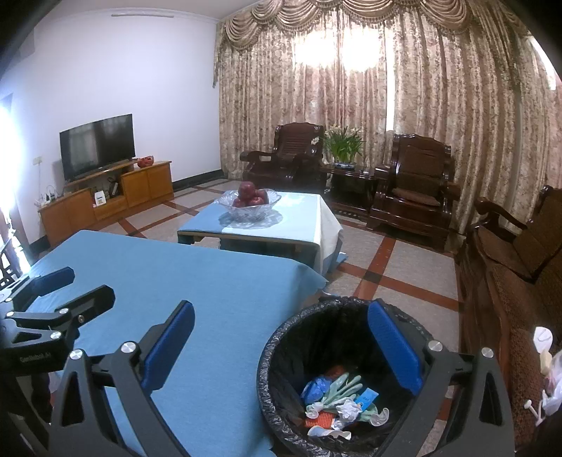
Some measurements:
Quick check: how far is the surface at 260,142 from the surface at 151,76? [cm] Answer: 222 cm
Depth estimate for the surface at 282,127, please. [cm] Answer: 276 cm
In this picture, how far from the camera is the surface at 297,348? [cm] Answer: 39 cm
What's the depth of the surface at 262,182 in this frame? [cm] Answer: 250 cm
